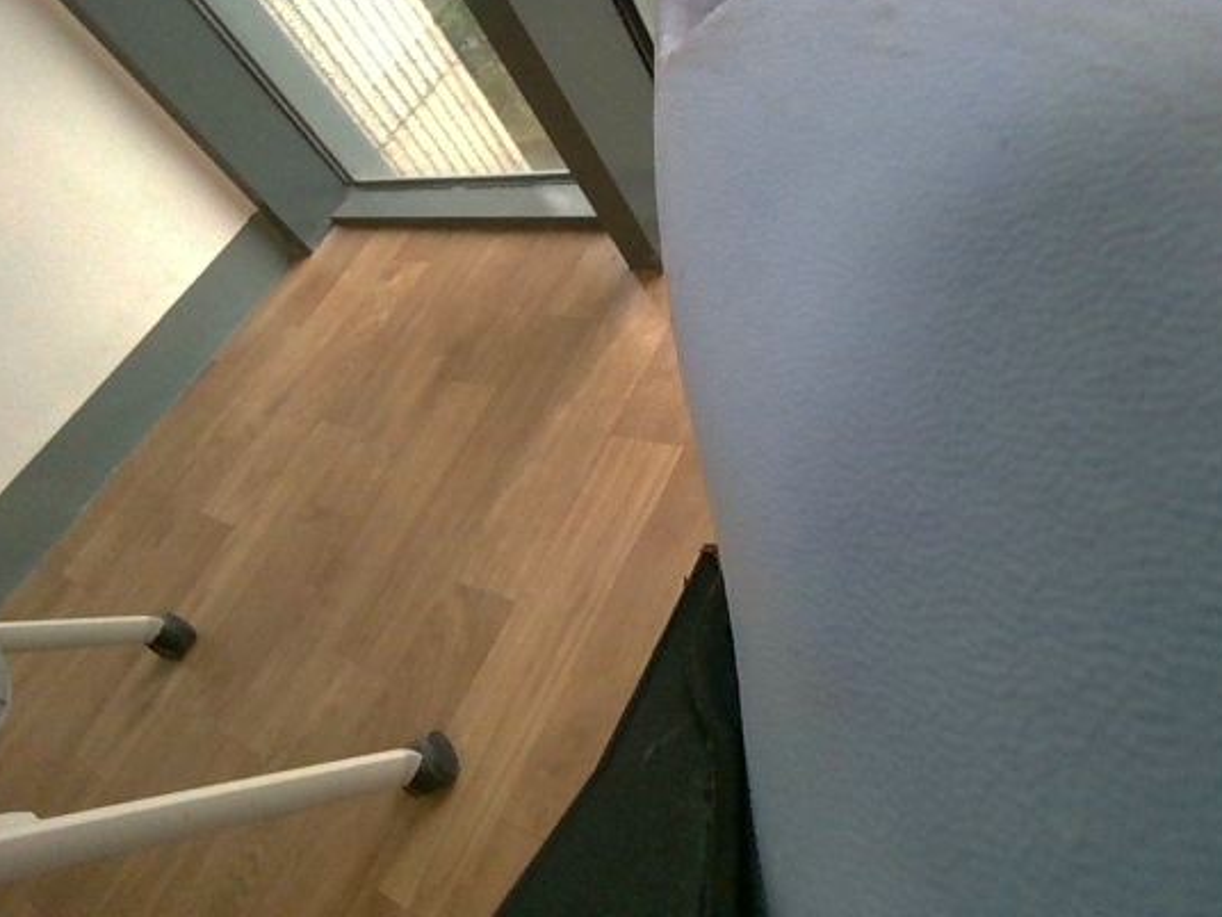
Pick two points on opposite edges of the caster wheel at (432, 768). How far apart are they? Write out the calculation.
Real size ≈ 4.7 cm
Opposite edges: (432, 733), (432, 790)
Apparent size = 790 − 733 = 57 px
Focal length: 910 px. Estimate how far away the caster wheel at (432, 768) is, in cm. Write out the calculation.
Depth = focal length × real size / apparent size = 910 × 4.7 / 57 = 75.0 cm
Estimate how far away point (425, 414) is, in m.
1.177
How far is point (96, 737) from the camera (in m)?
1.029
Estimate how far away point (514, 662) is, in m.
0.854
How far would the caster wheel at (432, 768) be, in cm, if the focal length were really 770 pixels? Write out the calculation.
Depth = focal length × real size / apparent size = 770 × 4.7 / 57 = 63.5 cm
